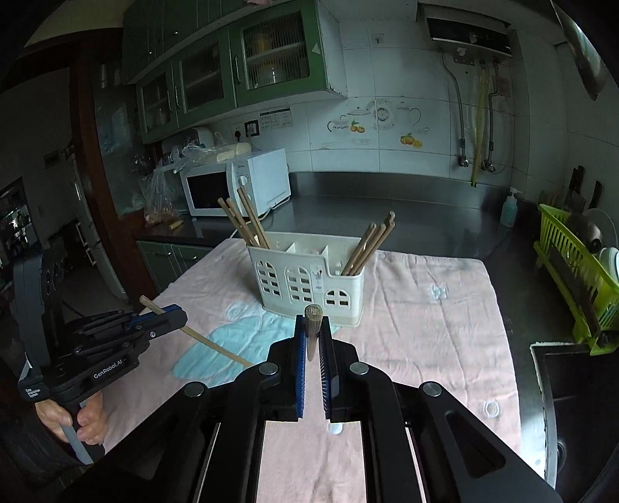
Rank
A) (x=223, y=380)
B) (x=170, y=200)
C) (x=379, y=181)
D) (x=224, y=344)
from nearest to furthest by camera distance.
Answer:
(x=223, y=380), (x=224, y=344), (x=379, y=181), (x=170, y=200)

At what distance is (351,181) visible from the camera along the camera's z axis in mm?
1073

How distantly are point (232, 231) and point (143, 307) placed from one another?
1007 mm

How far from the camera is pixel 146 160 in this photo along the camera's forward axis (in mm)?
1183

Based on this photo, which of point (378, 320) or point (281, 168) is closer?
point (378, 320)

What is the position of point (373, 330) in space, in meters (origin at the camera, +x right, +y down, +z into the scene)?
(0.114, 0.117, 0.394)

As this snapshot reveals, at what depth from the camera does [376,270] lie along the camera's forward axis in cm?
54.1

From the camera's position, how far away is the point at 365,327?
0.401m

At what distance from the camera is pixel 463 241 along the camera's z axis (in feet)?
2.130

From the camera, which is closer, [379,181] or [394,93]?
[394,93]

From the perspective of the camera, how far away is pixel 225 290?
21.17 inches

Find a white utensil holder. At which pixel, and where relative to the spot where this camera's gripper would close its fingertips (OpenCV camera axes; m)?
[309,279], offset (0.001, -0.011, 0.247)

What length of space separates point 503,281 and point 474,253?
5.62 inches

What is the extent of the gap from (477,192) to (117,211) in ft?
6.082

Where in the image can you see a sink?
(572, 391)

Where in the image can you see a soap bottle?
(508, 206)

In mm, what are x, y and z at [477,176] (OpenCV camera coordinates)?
(763, -394, 827)

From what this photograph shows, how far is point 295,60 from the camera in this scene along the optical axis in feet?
2.140

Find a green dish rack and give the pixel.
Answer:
(575, 270)

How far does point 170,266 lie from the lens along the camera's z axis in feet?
3.532

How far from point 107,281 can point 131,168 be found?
1.221 m
